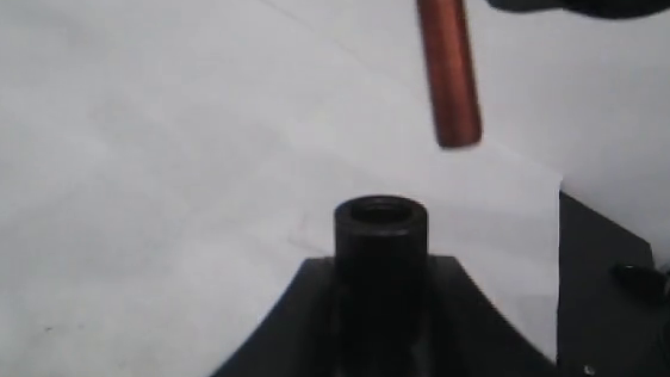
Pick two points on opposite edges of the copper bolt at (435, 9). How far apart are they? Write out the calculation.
True span ≈ 1.1 cm
Edge pixels: (417, 13), (464, 5)
Apparent span = √((464 - 417)² + (13 - 5)²) = 48 px
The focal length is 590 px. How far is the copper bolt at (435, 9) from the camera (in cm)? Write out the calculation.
Distance = focal length × true span / apparent span = 590 × 1.1 / 48 = 13.5 cm
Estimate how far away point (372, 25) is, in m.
0.645
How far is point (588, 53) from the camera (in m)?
0.584
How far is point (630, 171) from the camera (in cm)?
62.1
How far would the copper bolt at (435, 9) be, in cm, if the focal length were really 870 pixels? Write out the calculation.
Distance = focal length × true span / apparent span = 870 × 1.1 / 48 = 19.9 cm
